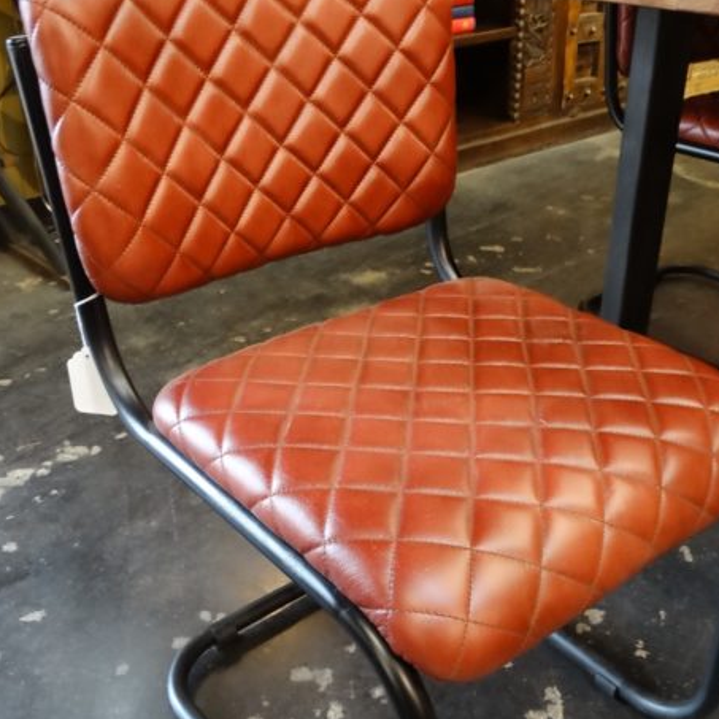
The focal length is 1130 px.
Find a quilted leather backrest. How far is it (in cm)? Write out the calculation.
Pixel: (240, 99)
Edges: (49, 127), (453, 64)
Apparent span = sqrt((453 - 49)**2 + (127 - 64)**2) = 409 px
Actual span ~ 38.2 cm
Distance = focal length * actual span / apparent span = 1130 * 38.2 / 409 = 105.5 cm
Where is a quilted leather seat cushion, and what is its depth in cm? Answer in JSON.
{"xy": [473, 461], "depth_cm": 92.3}
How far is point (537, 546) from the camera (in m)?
0.85
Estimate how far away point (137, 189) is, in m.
1.01
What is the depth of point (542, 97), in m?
3.39
